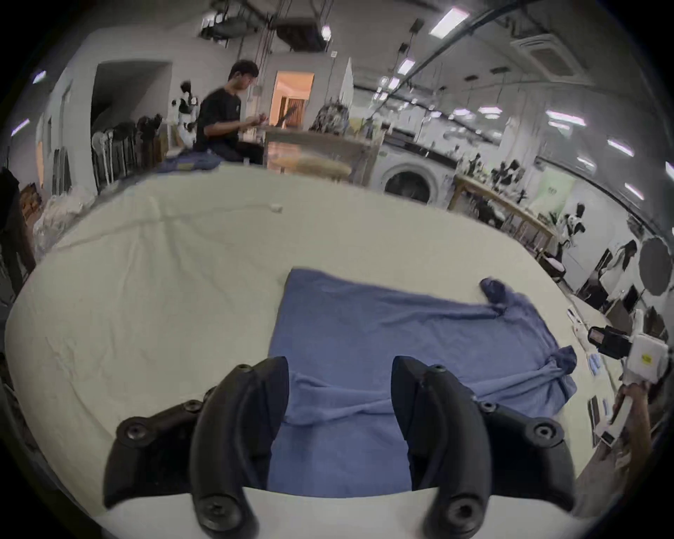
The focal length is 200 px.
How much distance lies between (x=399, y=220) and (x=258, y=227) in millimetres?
431

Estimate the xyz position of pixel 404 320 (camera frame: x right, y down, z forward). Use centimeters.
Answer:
(10.7, 8.0, 30.2)

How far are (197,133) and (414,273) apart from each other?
5.695 ft

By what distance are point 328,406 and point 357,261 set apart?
272 mm

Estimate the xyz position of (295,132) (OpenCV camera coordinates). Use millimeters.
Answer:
(-294, -971, 1176)

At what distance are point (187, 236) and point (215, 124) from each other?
1300 millimetres

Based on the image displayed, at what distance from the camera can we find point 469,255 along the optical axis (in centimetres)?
55.0

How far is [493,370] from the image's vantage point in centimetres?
24.9

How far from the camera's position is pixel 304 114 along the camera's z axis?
4.68 m

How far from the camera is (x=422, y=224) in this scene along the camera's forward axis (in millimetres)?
649

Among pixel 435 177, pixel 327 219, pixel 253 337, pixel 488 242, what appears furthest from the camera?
pixel 435 177

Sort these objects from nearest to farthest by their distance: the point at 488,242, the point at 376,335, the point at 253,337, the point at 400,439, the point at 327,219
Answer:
1. the point at 400,439
2. the point at 253,337
3. the point at 376,335
4. the point at 327,219
5. the point at 488,242

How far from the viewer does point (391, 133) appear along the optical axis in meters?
1.09

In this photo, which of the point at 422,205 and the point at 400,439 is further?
the point at 422,205

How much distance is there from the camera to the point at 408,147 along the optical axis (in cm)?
111.2

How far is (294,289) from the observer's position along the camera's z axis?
0.30m

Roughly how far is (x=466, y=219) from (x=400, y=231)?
0.62 m

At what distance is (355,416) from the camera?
0.606 ft

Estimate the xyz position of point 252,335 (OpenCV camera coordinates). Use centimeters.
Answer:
(-10.7, 8.3, 23.2)

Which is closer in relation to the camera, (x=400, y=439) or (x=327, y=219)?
(x=400, y=439)

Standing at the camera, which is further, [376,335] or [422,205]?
[422,205]

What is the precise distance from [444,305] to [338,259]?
0.731 feet

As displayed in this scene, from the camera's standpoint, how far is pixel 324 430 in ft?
0.55
